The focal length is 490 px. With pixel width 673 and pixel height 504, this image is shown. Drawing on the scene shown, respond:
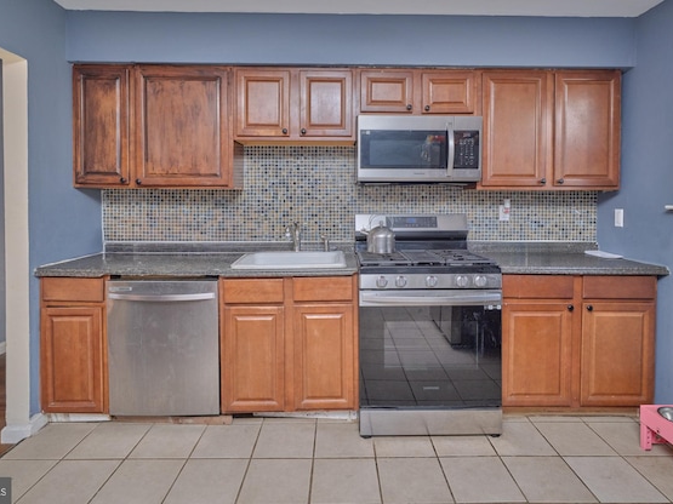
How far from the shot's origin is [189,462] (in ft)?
7.33

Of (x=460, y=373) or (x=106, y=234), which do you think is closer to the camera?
(x=460, y=373)

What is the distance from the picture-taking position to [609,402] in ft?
8.93

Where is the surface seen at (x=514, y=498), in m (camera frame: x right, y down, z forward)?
(0.72, 0.99, 1.99)

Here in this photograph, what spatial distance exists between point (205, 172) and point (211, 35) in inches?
31.1

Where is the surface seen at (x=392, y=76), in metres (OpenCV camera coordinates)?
(0.33, -1.04, 2.90)

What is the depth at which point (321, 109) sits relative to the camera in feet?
9.49

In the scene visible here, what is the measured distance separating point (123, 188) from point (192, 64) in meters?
0.88

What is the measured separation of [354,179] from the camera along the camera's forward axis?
10.7 feet

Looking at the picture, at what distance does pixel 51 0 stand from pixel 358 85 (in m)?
1.76

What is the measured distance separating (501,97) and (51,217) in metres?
2.69

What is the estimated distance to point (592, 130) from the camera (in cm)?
300

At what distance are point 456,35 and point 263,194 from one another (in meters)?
1.52

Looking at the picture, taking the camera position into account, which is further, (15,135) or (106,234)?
(106,234)

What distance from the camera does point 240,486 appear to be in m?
2.05

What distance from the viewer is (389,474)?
7.10 ft

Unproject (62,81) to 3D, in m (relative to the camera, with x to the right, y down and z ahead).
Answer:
(-1.57, -0.98, 2.73)

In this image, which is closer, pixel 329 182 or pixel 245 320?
pixel 245 320

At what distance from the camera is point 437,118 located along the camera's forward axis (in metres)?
2.88

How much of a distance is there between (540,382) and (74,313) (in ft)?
8.33

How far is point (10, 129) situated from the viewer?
7.88 feet
